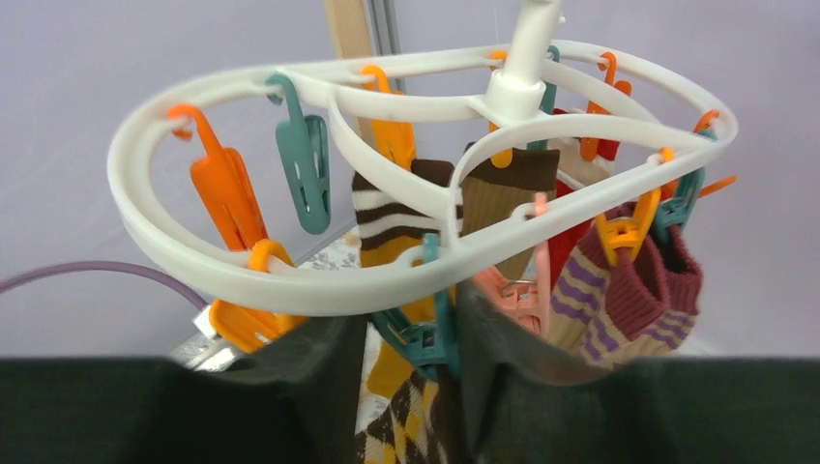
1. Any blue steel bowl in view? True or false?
false
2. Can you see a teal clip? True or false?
true
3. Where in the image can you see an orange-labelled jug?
There isn't an orange-labelled jug in this view.
